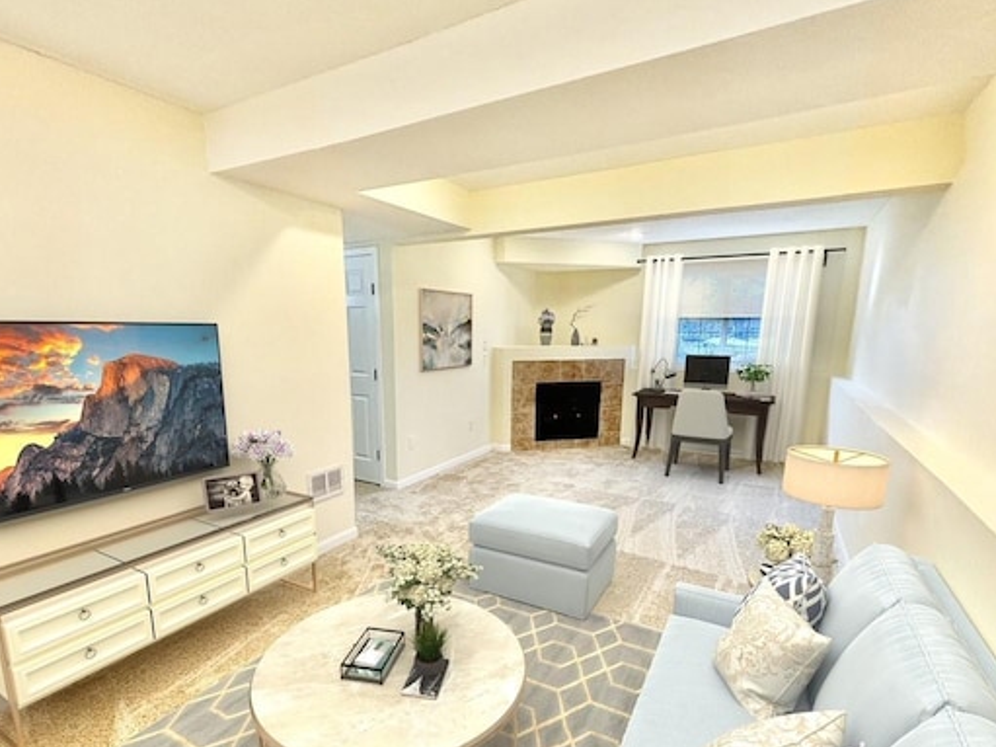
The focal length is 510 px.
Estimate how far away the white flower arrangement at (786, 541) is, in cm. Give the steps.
Endpoints: (757, 542), (814, 542)
Physical size ≈ 25.6 cm
Size in pixels = 814 - 757 = 57 px
Depth = focal length × physical size / size in pixels = 510 × 25.6 / 57 = 229.1 cm
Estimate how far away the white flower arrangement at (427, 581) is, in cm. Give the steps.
Endpoints: (385, 574), (478, 574)
Physical size ≈ 31.3 cm
Size in pixels = 478 - 385 = 93 px
Depth = focal length × physical size / size in pixels = 510 × 31.3 / 93 = 171.6 cm
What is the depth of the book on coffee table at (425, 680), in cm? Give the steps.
Endpoints: (402, 693), (449, 658)
Physical size ≈ 18.9 cm
Size in pixels = √((449 - 402)² + (693 - 658)²) = 59 px
Depth = focal length × physical size / size in pixels = 510 × 18.9 / 59 = 163.4 cm
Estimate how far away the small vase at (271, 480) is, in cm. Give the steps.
Endpoints: (273, 462), (273, 499)
Physical size ≈ 20.2 cm
Size in pixels = 499 - 462 = 37 px
Depth = focal length × physical size / size in pixels = 510 × 20.2 / 37 = 278.4 cm
